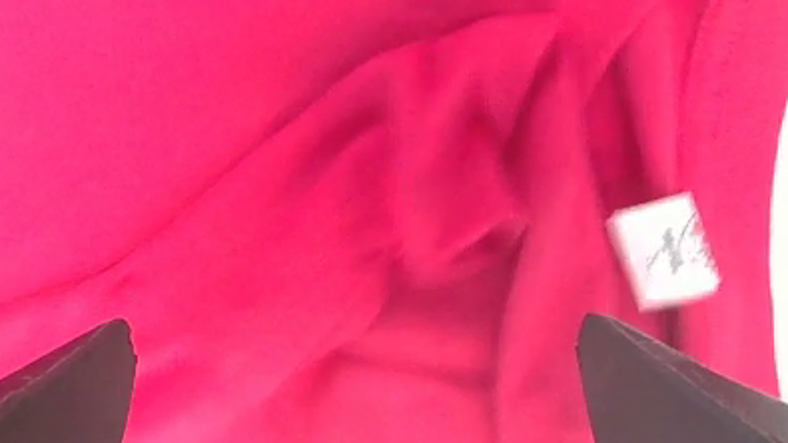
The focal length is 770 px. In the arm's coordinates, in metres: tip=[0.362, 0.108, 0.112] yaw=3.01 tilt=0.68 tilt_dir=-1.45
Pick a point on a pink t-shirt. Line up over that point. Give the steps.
Pink t-shirt: pixel (282, 64)
Spot straight below the gripper: (403, 250)
Offset right in the image ≈ -0.050 m
Offset up in the image ≈ 0.050 m
Image right, in the arm's axes = (cos(yaw), sin(yaw)) = (cos(3.01), sin(3.01)) = (-0.991, 0.131)
Image up, in the arm's axes = (-sin(yaw), cos(yaw)) = (-0.131, -0.991)
Move = offset right × image right + offset up × image up = -0.050 × (-0.991, 0.131) + 0.050 × (-0.131, -0.991) = (0.043, -0.056) m
Target = tip + move = (0.362, 0.108) + (0.043, -0.056) = (0.405, 0.052) m
Distance to move = √(0.043² + (-0.056)²) = 0.071 m
Lined up to begin with (within 0.02 m)? 0.071 ≥ 0.02, so no
